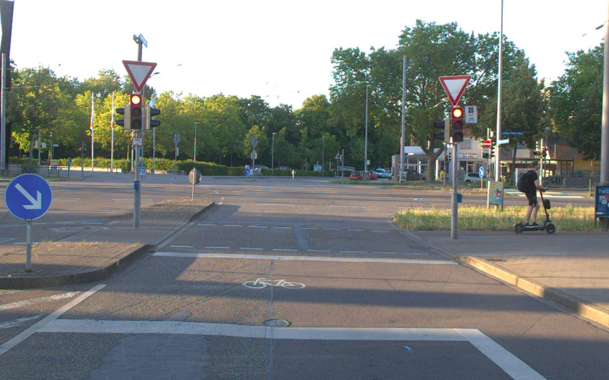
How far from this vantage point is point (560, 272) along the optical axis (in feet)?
31.3

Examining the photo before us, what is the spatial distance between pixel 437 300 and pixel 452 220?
1155 centimetres

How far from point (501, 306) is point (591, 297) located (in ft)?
3.51

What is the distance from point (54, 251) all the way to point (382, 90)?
5765 centimetres

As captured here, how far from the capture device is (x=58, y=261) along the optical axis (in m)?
9.01

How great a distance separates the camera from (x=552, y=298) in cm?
825

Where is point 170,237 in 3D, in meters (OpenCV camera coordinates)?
(-2.96, 0.99, 14.29)

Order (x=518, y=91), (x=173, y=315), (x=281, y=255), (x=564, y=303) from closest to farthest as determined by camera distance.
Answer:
1. (x=173, y=315)
2. (x=564, y=303)
3. (x=281, y=255)
4. (x=518, y=91)

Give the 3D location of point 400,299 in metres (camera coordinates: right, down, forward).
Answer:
(1.18, 1.29, 7.95)

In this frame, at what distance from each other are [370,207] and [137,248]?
16536mm

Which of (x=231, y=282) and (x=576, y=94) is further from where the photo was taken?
(x=576, y=94)

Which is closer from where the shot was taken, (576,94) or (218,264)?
(218,264)

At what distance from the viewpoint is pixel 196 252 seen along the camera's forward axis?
11806mm

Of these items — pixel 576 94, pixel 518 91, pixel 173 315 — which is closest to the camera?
pixel 173 315

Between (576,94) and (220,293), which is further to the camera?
(576,94)

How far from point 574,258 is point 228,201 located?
58.5ft

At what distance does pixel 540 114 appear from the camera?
59845mm

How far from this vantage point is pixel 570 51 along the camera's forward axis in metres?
74.7

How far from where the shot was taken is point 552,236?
606 inches

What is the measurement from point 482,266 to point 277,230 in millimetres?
6347

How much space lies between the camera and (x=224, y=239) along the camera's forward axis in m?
14.1

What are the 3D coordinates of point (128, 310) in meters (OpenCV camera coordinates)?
(-1.86, 1.22, 6.85)

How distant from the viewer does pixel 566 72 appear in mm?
74149
